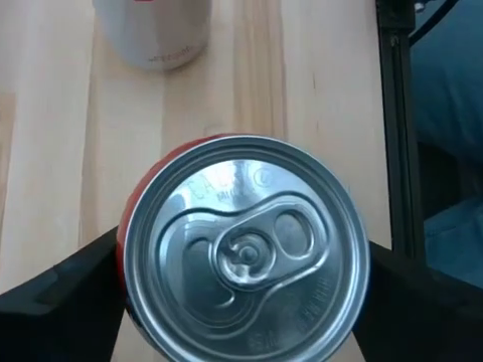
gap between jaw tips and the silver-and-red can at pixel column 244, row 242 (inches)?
1.1in
